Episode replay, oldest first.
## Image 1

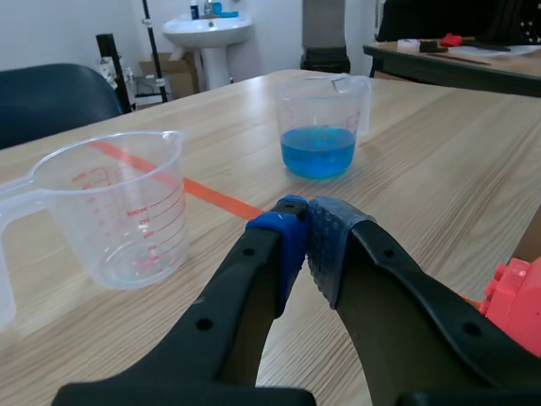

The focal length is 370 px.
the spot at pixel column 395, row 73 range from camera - 103 cm
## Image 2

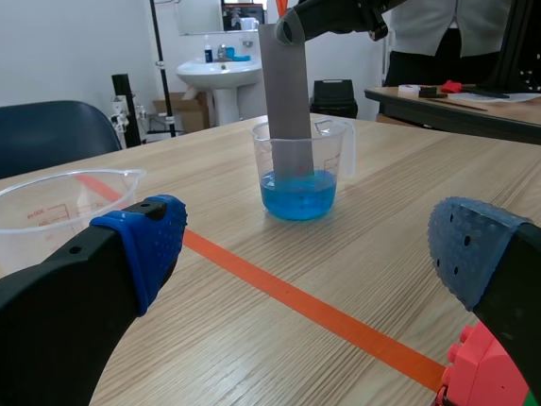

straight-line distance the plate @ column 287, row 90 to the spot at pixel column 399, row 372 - 26 cm
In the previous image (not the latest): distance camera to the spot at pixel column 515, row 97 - 61 cm
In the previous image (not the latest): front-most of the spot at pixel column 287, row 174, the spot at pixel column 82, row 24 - the spot at pixel column 287, row 174
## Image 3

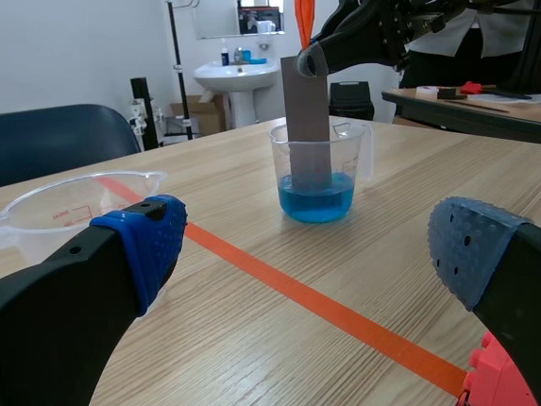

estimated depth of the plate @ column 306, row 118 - 36 cm
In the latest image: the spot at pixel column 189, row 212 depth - 41 cm
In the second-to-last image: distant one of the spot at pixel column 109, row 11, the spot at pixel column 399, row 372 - the spot at pixel column 109, row 11
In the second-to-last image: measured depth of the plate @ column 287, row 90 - 35 cm
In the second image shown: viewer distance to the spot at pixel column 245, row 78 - 254 cm
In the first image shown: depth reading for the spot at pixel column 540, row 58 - 82 cm
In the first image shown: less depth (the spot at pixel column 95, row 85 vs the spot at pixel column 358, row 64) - the spot at pixel column 95, row 85
